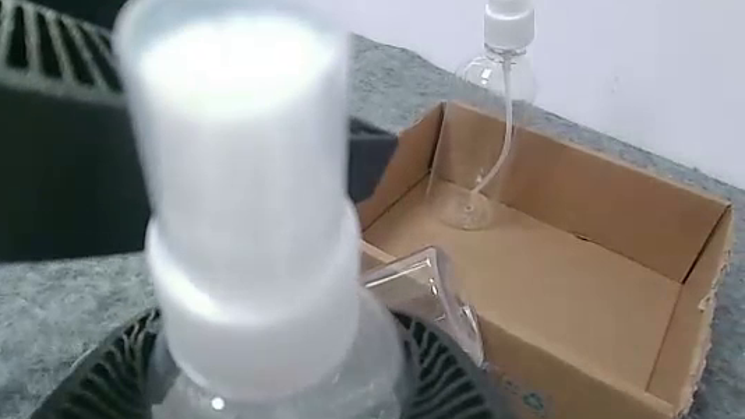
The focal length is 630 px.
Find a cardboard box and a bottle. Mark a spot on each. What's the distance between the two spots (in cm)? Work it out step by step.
Cardboard box: at (592, 275), depth ≈ 38.8 cm
Bottle: at (498, 84), depth ≈ 37.4 cm
Gap in the image plane ≈ 13.1 cm
Depth gap = 38.8 - 37.4 = 1.4 cm
Total distance = sqrt(gap in the image plane^2 + depth gap^2) = sqrt(13.1^2 + 1.4^2) = 13.2 cm
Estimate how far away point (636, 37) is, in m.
0.489
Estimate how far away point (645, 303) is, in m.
0.373
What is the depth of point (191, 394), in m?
0.104
